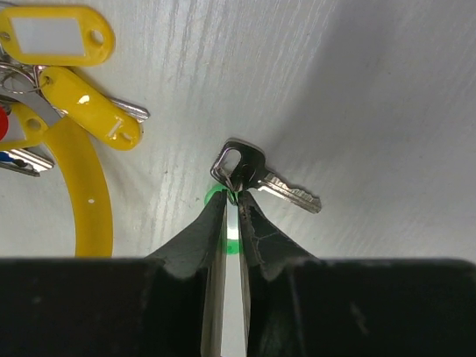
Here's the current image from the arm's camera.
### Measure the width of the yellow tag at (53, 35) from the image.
around 24 millimetres

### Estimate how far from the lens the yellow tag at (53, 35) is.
around 134 millimetres

